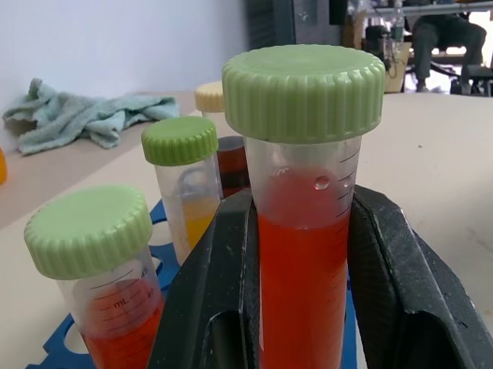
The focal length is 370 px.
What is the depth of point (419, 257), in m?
0.07
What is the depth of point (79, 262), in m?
0.10
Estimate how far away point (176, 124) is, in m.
0.18
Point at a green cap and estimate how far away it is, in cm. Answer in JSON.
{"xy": [288, 94], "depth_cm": 6.3}
